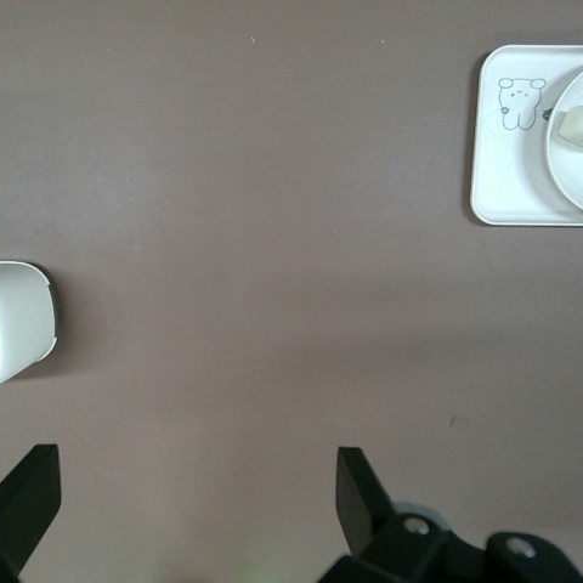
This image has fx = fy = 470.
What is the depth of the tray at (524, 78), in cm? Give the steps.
True size ≈ 22.5 cm
Edges: (541, 45), (541, 225)
Apparent size = 225 - 45 = 180 px
Distance = focal length · true size / apparent size = 470 · 22.5 / 180 = 58.8 cm
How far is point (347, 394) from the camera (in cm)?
65.1
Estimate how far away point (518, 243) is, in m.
0.624
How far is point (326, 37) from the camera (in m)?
0.587
